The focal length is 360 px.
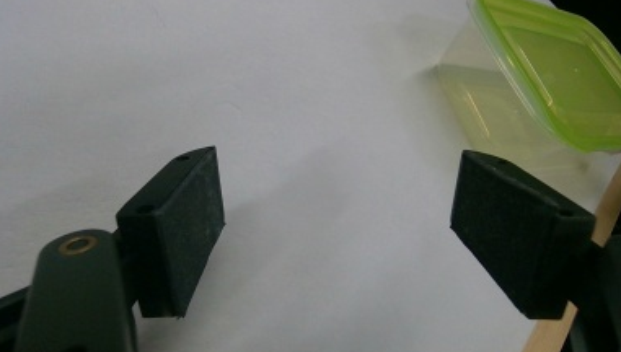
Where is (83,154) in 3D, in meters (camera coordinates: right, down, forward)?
(-0.075, -0.007, 0.117)

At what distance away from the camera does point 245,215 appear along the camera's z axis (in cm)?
13.1

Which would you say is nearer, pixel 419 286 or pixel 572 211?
pixel 572 211

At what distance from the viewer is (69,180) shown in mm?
111

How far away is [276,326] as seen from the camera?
0.116 m

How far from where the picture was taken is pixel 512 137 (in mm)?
207

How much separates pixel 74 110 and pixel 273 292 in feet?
0.305

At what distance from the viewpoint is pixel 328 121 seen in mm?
173

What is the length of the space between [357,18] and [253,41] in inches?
3.34

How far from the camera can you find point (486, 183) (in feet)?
0.306

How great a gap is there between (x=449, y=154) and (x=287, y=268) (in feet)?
0.408

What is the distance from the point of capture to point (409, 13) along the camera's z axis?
0.859 ft

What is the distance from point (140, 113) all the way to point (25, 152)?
0.038 metres

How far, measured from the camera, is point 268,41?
0.597ft

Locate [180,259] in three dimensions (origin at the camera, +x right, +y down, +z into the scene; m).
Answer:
(-0.028, 0.018, 0.075)

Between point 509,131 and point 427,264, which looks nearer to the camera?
point 427,264

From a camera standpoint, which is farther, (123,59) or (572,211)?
(123,59)
